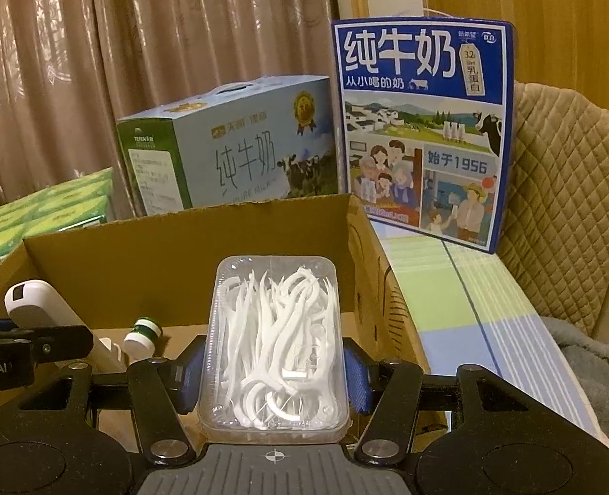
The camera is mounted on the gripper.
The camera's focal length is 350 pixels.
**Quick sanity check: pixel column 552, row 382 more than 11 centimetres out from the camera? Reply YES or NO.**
YES.

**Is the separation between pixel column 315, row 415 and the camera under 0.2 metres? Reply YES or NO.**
YES.

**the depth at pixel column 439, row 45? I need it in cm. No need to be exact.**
~33 centimetres.

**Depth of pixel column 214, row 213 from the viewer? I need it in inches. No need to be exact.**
~11 inches.

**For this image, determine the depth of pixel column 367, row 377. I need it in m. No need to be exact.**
~0.10 metres.

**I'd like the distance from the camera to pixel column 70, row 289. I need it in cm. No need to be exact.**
~32 centimetres.

